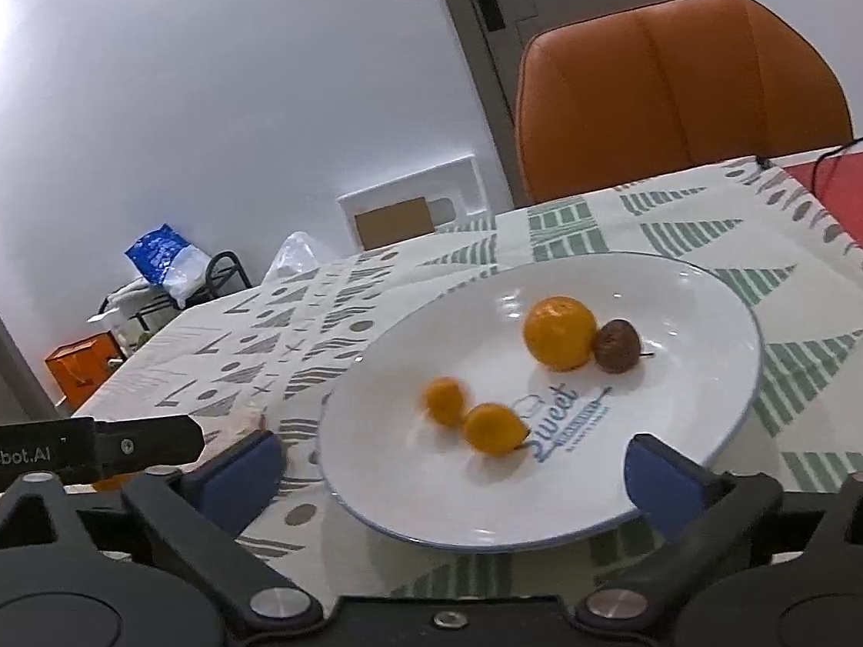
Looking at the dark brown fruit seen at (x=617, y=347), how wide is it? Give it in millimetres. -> approximately 25mm
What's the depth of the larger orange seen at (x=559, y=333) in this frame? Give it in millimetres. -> approximately 286mm
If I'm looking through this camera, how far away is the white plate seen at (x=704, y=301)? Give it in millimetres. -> approximately 259mm
